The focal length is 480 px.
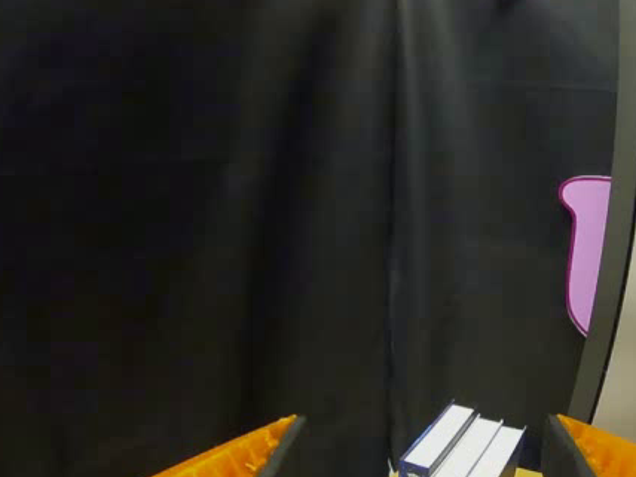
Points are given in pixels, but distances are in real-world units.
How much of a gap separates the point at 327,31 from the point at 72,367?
61.7cm

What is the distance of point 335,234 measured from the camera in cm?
75.9

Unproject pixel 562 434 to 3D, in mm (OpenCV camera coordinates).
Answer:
(71, 71, 121)

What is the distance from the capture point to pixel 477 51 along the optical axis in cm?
70.5

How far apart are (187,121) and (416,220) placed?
462mm

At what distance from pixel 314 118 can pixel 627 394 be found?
0.577 m

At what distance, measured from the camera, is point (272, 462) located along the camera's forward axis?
0.389 ft

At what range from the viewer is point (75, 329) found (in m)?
0.465

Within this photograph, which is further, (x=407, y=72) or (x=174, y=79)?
(x=407, y=72)

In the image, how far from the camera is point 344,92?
0.710 meters

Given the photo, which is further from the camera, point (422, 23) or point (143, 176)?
point (422, 23)

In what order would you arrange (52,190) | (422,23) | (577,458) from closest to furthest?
(577,458) < (52,190) < (422,23)

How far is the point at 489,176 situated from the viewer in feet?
2.422

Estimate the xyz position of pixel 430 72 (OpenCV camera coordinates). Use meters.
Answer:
(0.184, -0.328, 0.760)

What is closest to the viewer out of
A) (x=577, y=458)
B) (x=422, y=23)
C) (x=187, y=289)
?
(x=577, y=458)

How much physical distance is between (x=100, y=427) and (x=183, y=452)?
138 millimetres

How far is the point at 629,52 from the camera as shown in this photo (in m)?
0.201

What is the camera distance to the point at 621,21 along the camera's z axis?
0.200 m

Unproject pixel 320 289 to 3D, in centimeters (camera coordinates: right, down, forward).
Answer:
(0.2, 9.1, 75.5)

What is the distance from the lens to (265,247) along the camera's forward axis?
659mm

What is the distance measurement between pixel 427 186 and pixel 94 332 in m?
0.589

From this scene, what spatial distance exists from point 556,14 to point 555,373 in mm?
707
